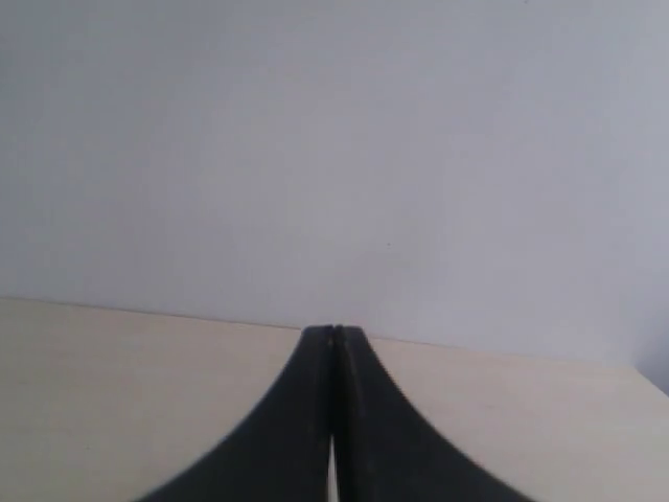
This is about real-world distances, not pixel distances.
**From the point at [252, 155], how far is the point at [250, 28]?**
14.4 cm.

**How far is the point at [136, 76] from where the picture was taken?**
55.5 cm.

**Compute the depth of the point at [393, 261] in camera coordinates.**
75.6 cm.

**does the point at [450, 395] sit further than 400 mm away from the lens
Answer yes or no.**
Yes.

